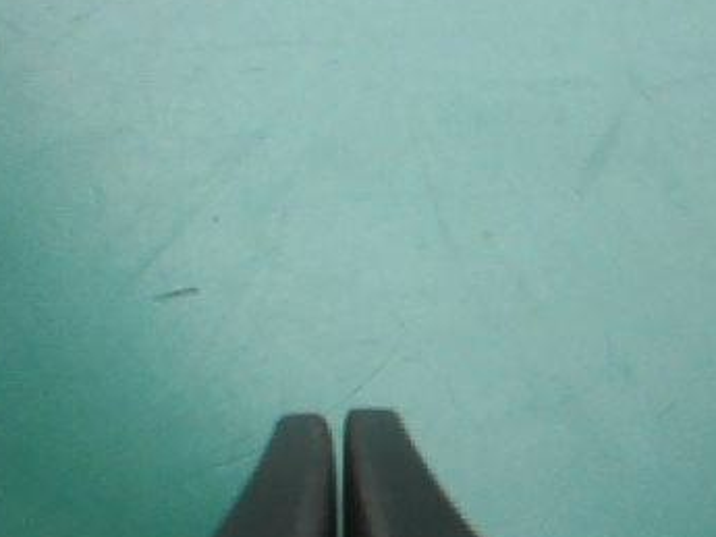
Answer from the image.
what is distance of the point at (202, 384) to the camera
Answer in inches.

Approximately 8.5 in.

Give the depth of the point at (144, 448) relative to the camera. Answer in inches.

Depth: 8.4 in.

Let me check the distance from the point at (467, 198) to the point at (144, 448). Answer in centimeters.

About 8.8 cm.

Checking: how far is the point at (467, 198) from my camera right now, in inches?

The depth is 9.0 in.

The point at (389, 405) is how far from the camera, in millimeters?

Maybe 218 mm.

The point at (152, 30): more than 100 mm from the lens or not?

yes

